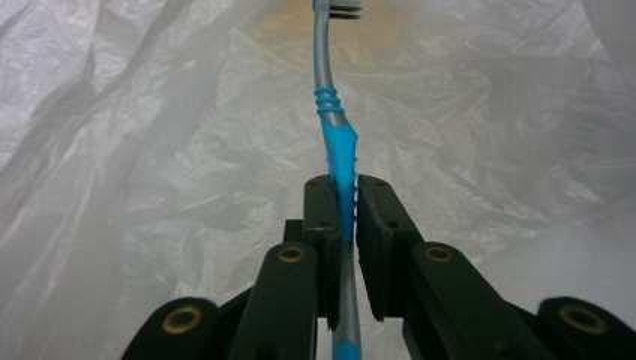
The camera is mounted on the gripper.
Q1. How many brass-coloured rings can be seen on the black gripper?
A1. Four

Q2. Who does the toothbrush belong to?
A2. The photo can't tell us that

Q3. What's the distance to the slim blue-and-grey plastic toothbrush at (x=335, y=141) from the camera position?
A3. 8.8 centimeters

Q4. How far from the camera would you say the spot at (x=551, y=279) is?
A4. 18.2 centimeters

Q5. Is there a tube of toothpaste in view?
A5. No, there isn't one

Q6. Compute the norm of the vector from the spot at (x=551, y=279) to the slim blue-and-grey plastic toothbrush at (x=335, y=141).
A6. 17.1 centimeters

